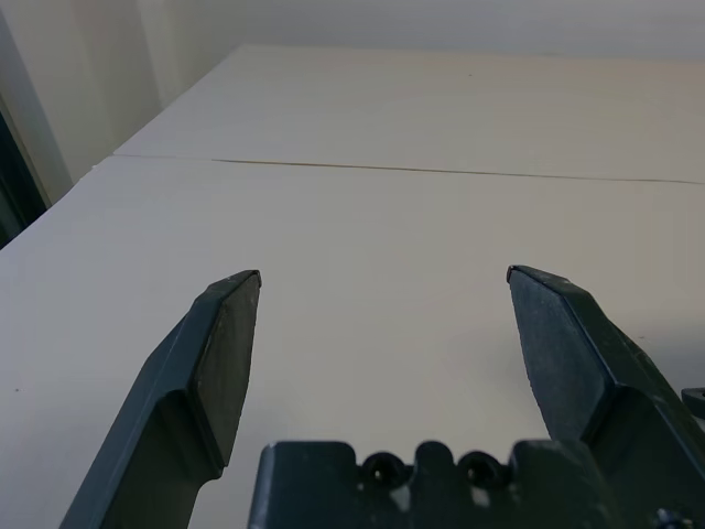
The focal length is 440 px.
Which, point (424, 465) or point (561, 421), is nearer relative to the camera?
point (424, 465)

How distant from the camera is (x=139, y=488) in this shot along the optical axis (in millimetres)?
66

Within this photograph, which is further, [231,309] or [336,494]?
[231,309]

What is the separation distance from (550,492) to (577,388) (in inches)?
1.35

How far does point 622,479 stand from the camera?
75 mm

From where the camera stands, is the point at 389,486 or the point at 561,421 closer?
the point at 389,486

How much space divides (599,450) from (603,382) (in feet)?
0.046

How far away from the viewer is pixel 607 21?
69.3cm

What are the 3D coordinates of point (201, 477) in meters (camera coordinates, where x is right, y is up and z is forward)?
(-0.030, -0.042, 0.086)

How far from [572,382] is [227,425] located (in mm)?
71

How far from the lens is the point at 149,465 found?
0.227 feet

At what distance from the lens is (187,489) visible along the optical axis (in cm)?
8.1

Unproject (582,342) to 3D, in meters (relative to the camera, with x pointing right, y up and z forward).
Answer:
(0.044, -0.015, 0.084)

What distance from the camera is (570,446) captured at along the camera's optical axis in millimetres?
61

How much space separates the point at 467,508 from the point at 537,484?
0.033ft

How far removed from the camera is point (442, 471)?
2.27 inches

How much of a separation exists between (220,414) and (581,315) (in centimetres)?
7.6

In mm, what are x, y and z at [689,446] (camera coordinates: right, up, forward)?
(49, -26, 63)

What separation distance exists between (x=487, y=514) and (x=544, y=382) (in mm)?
52

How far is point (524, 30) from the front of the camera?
717 millimetres

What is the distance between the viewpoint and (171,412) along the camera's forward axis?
0.076 m
